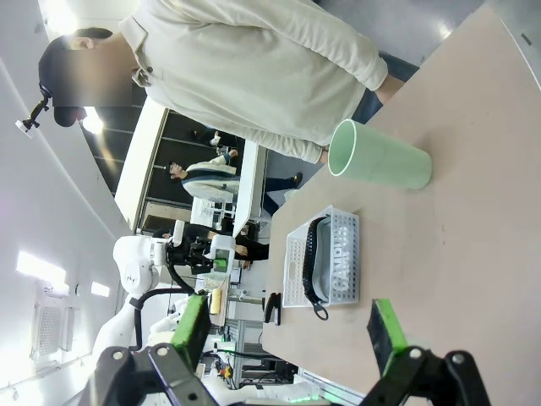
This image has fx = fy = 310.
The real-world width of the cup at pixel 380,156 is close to 7.4 centimeters.
